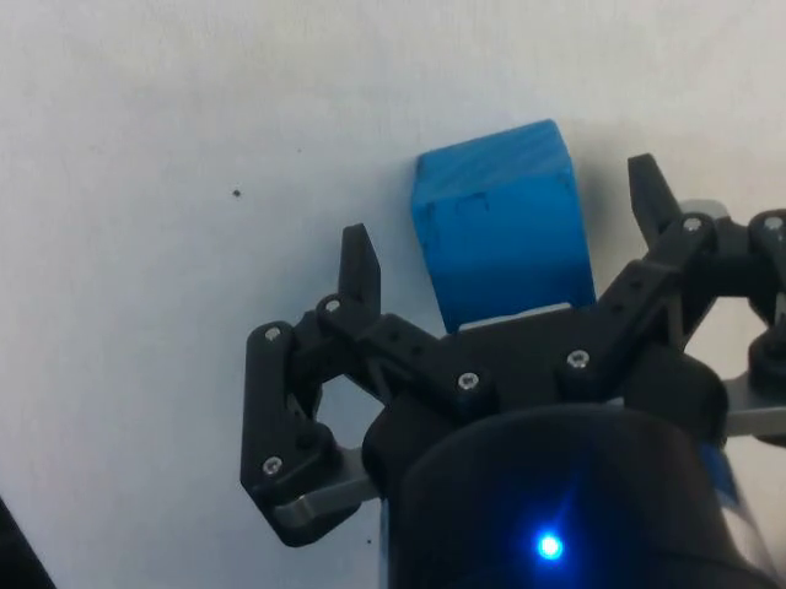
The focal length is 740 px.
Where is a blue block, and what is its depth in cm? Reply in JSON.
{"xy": [495, 196], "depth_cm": 22.1}
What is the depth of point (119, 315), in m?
0.313
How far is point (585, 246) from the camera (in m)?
0.226
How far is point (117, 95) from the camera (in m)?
0.267
